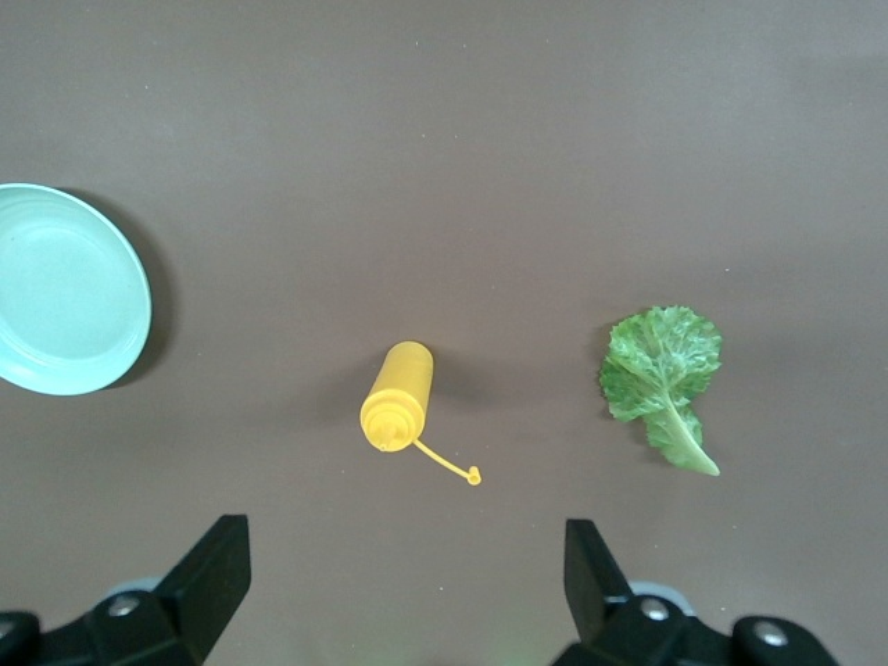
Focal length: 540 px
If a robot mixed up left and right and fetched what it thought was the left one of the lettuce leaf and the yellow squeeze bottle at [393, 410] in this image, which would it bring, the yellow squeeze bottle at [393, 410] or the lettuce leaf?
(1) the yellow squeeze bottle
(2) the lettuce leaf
(2)

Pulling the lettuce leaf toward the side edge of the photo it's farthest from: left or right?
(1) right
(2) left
(2)

